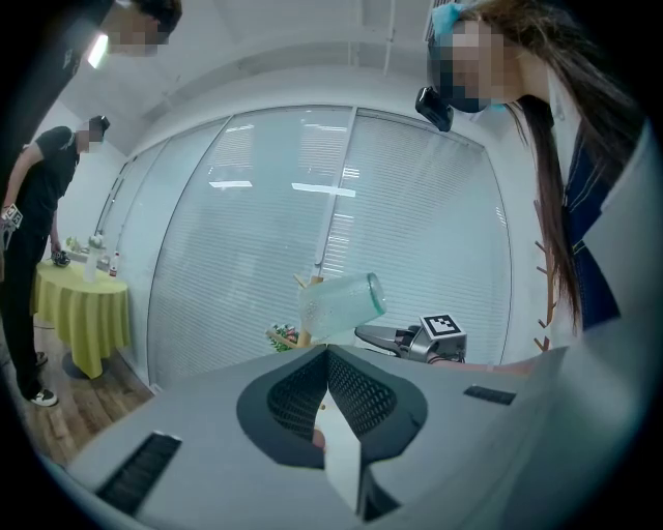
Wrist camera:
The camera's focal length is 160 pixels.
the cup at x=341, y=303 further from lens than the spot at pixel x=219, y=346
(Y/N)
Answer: N.
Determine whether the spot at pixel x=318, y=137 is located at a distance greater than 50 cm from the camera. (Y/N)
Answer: Y.
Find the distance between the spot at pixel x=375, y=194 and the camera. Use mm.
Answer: 729 mm.
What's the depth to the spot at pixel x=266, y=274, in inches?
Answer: 26.5 in.
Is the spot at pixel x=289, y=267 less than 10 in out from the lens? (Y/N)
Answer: N.
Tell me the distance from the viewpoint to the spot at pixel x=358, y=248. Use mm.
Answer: 684 mm.
